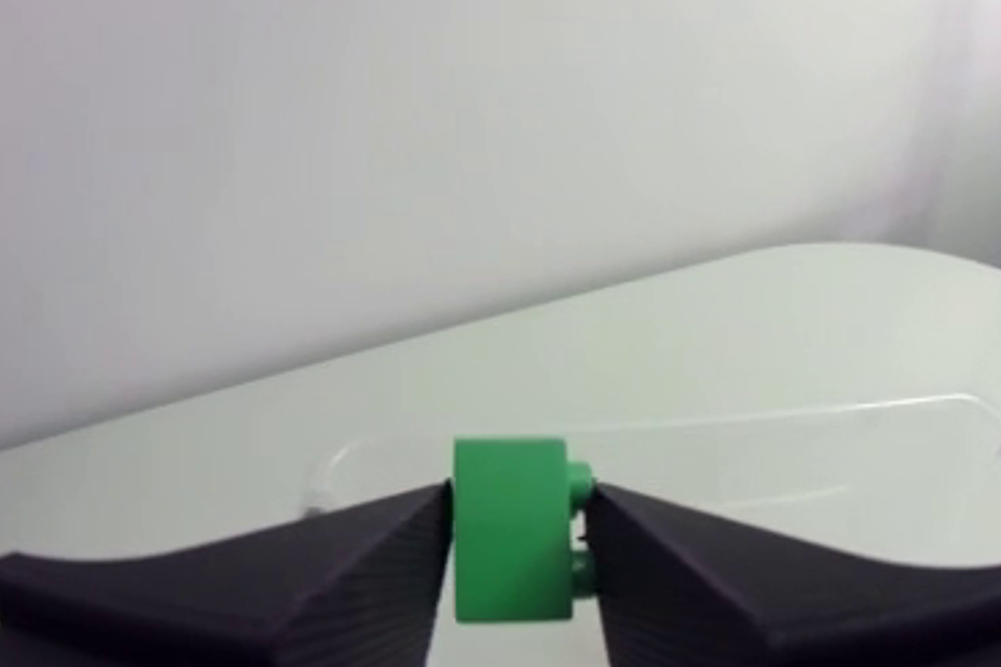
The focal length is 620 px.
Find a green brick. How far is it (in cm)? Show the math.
Position in the image: (508, 573)
Edge pixels: (451, 530), (571, 530)
Apparent size = 571 - 451 = 120 px
True size: about 2.0 cm
Distance from the camera = focal length * true size / apparent size = 620 * 2.0 / 120 = 10.3 cm
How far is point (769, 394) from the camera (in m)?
0.48
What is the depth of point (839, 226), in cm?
76.7
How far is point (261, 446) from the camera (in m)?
0.44
